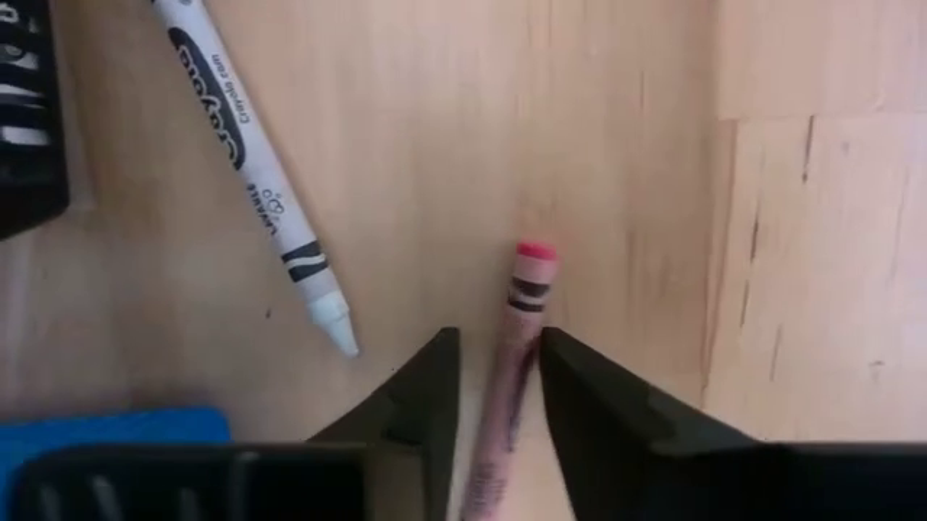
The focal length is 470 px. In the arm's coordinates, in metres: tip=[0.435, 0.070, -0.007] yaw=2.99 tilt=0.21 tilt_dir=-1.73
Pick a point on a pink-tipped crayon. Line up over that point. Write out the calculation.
Pink-tipped crayon: at (536, 261)
Going straight down, the gripper lands at: (504, 344)
Error right in the image ≈ 0.005 m
Error up in the image ≈ 0.020 m
Image right, in the arm's axes = (cos(yaw), sin(yaw)) = (cos(2.99), sin(2.99)) = (-0.989, 0.151)
Image up, in the arm's axes = (-sin(yaw), cos(yaw)) = (-0.151, -0.989)
Move = error right · image right + error up · image up = 0.005 · (-0.989, 0.151) + 0.020 · (-0.151, -0.989) = (-0.008, -0.019) m
Target = tip + move = (0.435, 0.070) + (-0.008, -0.019) = (0.427, 0.051) m
Distance to move = √((-0.008)² + (-0.019)²) = 0.021 m
Lined up before moving (within 0.02 m)? 0.021 ≥ 0.02, so no
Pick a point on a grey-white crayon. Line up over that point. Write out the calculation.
Grey-white crayon: at (191, 29)
Going straight down, the gripper lands at: (504, 344)
Error right in the image ≈ -0.063 m
Error up in the image ≈ 0.065 m
Image right, in the arm's axes = (cos(yaw), sin(yaw)) = (cos(2.99), sin(2.99)) = (-0.989, 0.151)
Image up, in the arm's axes = (-sin(yaw), cos(yaw)) = (-0.151, -0.989)
Move = error right · image right + error up · image up = -0.063 · (-0.989, 0.151) + 0.065 · (-0.151, -0.989) = (0.052, -0.074) m
Target = tip + move = (0.435, 0.070) + (0.052, -0.074) = (0.487, -0.004) m
Distance to move = √(0.052² + (-0.074)²) = 0.090 m
Lined up before moving (within 0.02 m)? 0.090 ≥ 0.02, so no
